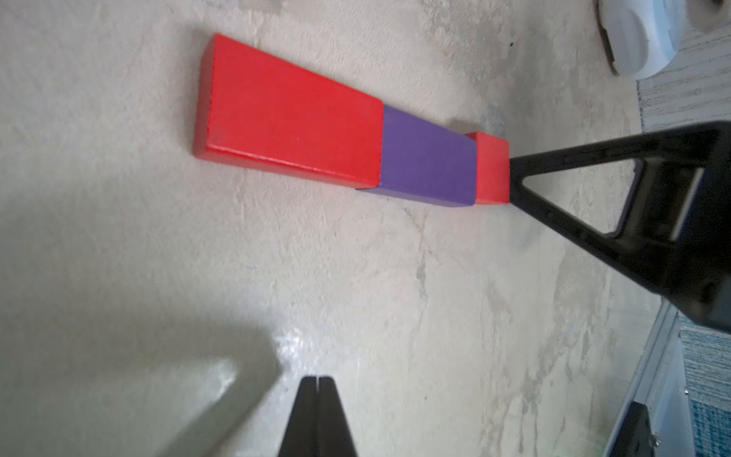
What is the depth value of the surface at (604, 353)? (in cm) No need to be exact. 32 cm.
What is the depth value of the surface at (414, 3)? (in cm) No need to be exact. 15 cm.
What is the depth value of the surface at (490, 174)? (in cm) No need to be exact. 17 cm.
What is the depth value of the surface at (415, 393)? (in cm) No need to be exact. 15 cm.
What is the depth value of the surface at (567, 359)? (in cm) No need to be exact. 27 cm.
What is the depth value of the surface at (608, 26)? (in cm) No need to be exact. 32 cm.
